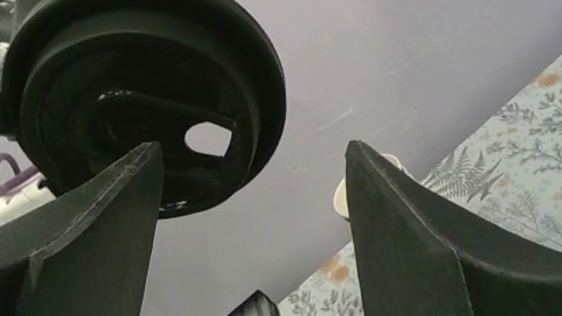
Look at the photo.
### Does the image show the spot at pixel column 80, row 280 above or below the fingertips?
below

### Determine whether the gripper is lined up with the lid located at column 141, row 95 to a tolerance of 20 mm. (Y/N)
N

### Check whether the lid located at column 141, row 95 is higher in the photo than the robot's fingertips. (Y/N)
Y

